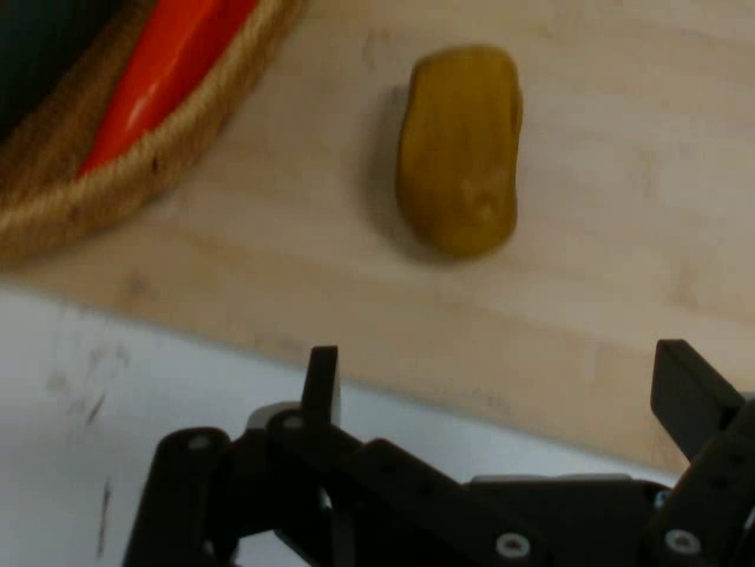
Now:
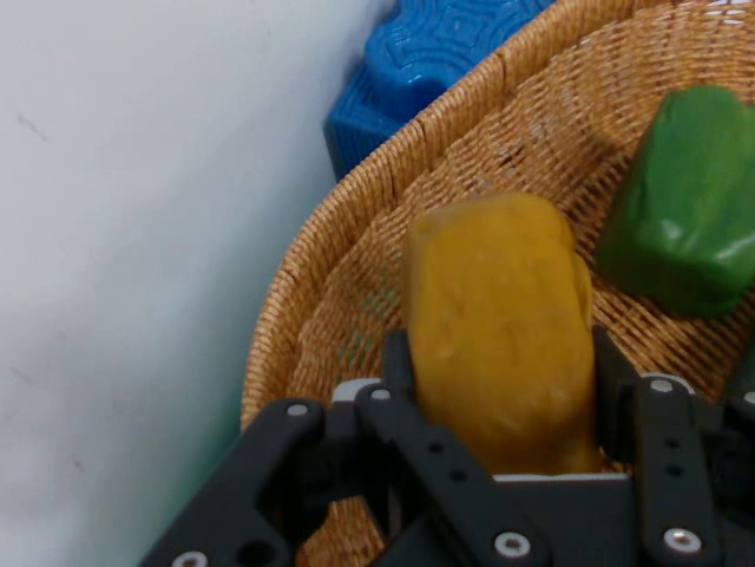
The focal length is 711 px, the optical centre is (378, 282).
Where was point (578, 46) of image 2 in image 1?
out of view
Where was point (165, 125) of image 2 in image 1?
out of view
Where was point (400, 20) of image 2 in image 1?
out of view
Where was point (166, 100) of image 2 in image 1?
out of view
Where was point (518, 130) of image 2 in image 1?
out of view
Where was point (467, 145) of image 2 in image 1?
out of view
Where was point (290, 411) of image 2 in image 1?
on the gripper
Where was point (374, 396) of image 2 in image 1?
on the gripper
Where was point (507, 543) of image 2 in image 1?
on the gripper
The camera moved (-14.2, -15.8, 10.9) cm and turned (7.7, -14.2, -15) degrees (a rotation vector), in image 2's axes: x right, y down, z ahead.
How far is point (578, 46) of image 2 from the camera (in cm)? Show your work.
Same point in image 1: out of view, so can't triangulate
Estimated depth ≈ 31.8 cm
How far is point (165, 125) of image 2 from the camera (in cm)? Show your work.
Same point in image 1: out of view, so can't triangulate
Estimated depth ≈ 37.9 cm
